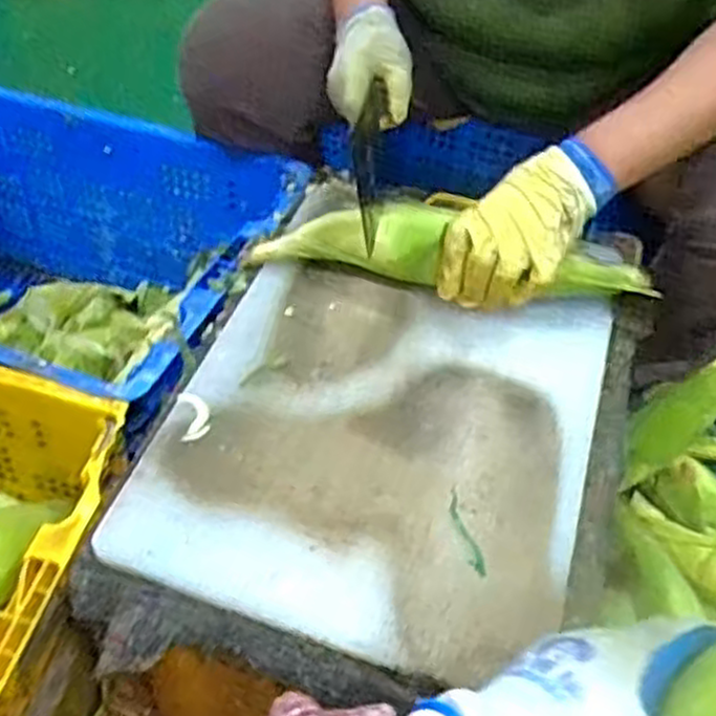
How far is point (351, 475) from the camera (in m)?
0.633
